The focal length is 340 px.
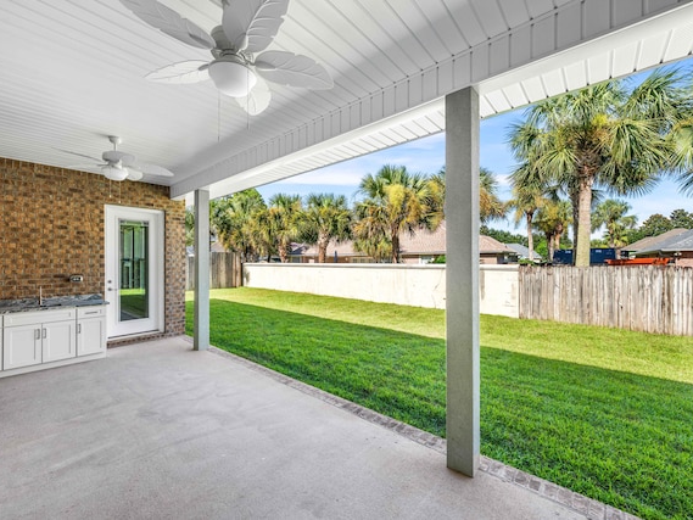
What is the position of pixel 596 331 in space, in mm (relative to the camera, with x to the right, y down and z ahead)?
(4567, 1322, 6454)

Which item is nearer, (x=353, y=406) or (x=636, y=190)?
(x=353, y=406)

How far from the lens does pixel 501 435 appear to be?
306 cm

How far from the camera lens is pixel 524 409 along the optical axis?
3.56 metres

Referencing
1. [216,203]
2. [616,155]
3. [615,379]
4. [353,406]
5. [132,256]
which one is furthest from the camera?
[216,203]

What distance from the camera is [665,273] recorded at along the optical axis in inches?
236

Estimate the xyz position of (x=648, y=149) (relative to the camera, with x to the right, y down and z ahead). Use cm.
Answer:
(663, -244, 779)

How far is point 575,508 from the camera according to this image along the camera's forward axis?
85.4 inches

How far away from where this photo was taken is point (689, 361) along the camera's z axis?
491 cm

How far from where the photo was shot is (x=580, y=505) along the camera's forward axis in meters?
2.19

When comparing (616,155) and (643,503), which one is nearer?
(643,503)

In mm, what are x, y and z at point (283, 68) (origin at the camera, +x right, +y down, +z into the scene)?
(-382, -1142, 2028)

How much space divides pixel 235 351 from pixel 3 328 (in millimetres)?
3007

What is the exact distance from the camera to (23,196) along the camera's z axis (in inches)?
194

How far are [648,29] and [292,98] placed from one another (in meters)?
2.54

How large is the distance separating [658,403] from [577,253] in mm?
6036

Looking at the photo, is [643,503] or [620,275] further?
[620,275]

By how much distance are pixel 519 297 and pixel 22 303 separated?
905 cm

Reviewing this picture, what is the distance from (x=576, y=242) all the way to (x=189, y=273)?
15245 millimetres

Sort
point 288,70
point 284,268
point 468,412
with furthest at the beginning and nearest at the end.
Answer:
point 284,268 → point 468,412 → point 288,70

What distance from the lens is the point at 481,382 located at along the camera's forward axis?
14.0ft

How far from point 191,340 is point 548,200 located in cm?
1296

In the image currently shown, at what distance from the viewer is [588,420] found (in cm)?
334
